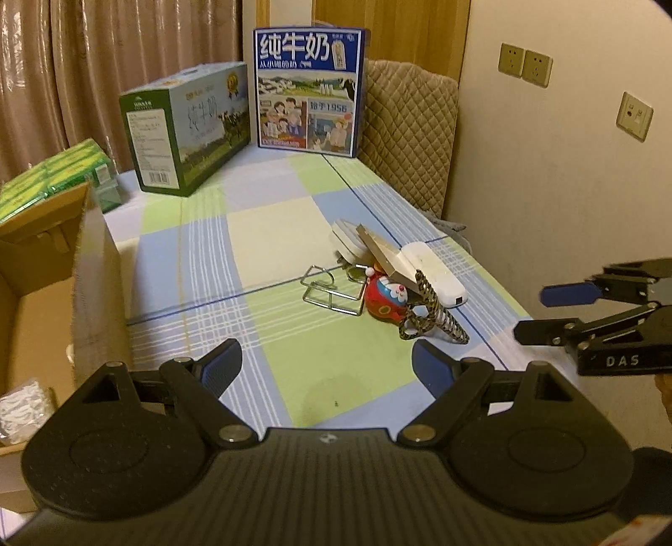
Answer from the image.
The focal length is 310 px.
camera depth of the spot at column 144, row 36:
894 millimeters
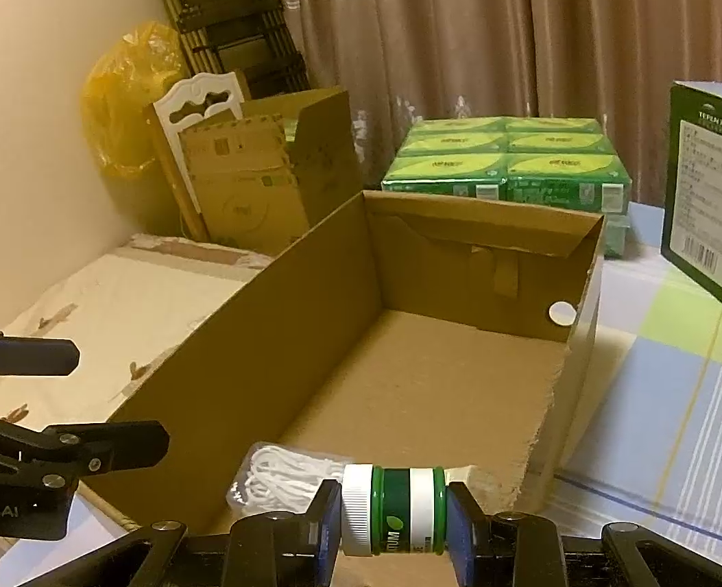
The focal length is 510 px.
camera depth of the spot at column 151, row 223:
1646 millimeters
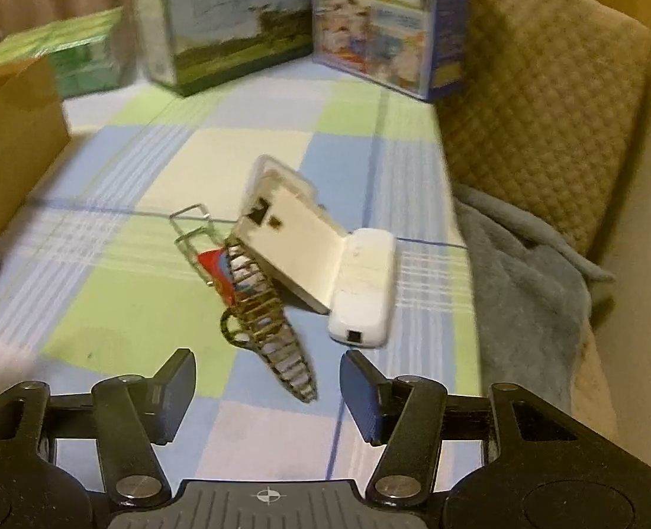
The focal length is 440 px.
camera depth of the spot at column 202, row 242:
375 millimeters
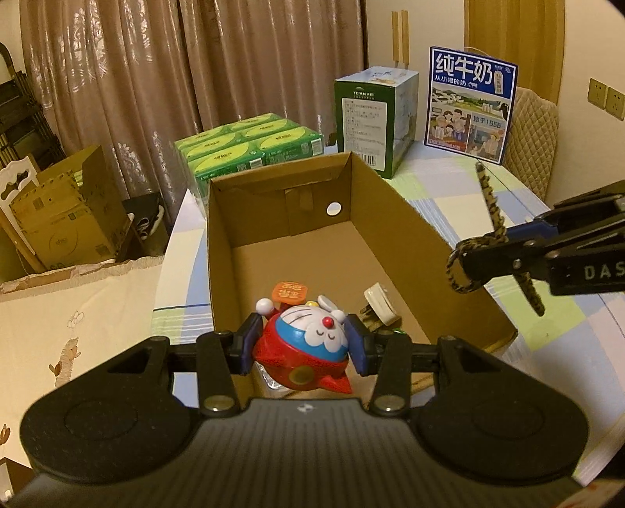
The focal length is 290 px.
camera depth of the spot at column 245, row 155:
504 millimeters
